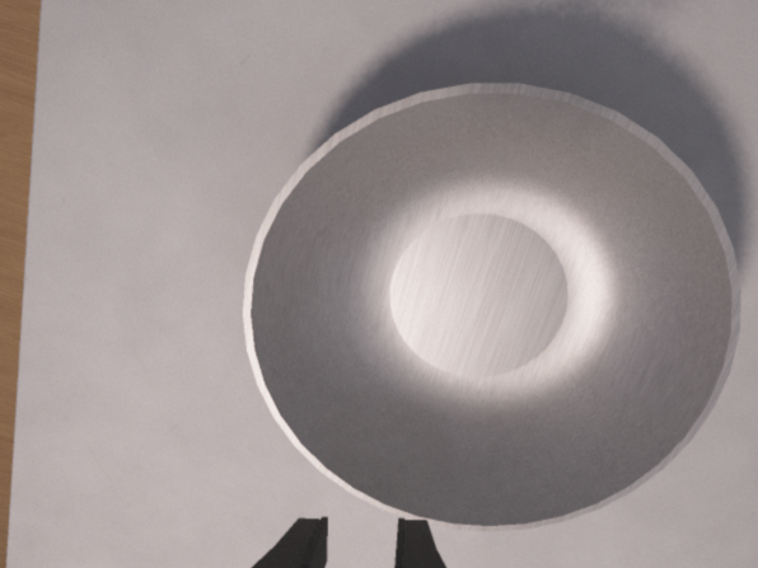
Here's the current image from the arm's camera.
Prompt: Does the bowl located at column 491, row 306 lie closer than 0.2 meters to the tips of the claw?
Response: yes

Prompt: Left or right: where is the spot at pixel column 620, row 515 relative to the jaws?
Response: To line up with the spot at pixel column 620, row 515, the gripper must shift right.

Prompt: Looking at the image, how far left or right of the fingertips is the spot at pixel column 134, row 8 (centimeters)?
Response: With respect to the gripper tips, the lateral displacement of the spot at pixel column 134, row 8 is 10.2 centimeters to the left.

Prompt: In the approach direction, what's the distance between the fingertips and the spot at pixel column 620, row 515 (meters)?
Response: In the gripper's forward direction, the gap from the tips to the spot at pixel column 620, row 515 measures 0.179 meters.

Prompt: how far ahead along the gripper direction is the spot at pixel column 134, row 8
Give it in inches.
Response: The along-axis distance from the fingertips to the spot at pixel column 134, row 8 works out to 4.3 inches.

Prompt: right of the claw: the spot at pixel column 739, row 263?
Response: yes

